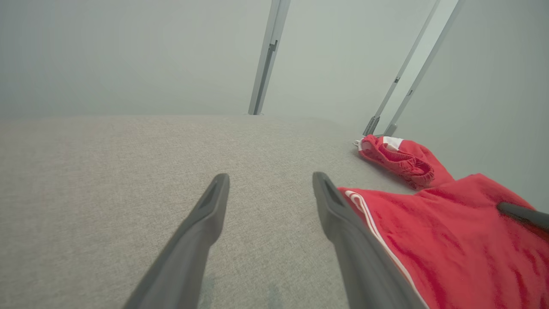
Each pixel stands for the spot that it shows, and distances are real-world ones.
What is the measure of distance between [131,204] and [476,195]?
0.346 metres

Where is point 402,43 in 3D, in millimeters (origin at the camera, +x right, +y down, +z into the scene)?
(626, -509, 995)

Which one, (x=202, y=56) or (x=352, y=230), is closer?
(x=352, y=230)

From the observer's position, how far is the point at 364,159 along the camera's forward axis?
39.1 cm

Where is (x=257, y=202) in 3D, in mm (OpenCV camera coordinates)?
(-15, 54, 212)

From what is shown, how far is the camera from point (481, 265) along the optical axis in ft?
0.569

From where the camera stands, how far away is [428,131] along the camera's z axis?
1.003 metres

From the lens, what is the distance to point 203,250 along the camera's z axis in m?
0.071

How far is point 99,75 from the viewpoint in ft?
1.515

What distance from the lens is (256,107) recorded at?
77.6 cm

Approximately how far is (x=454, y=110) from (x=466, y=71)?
0.165 meters

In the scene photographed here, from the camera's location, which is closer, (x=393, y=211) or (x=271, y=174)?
(x=393, y=211)

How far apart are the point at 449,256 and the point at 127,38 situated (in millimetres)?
646

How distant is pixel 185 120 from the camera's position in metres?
0.329

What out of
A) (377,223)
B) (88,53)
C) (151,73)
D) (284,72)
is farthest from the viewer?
(284,72)

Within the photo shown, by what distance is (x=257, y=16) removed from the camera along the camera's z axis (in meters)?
0.603

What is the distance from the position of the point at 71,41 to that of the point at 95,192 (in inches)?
16.74

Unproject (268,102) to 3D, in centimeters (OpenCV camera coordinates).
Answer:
(-1.8, -17.7, 80.4)

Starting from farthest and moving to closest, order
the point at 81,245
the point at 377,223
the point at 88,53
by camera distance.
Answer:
1. the point at 88,53
2. the point at 377,223
3. the point at 81,245

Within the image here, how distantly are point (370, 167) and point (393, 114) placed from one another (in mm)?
939

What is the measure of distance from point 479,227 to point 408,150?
0.186m

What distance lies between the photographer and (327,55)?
0.820 meters

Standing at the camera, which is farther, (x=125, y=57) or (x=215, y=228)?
(x=125, y=57)
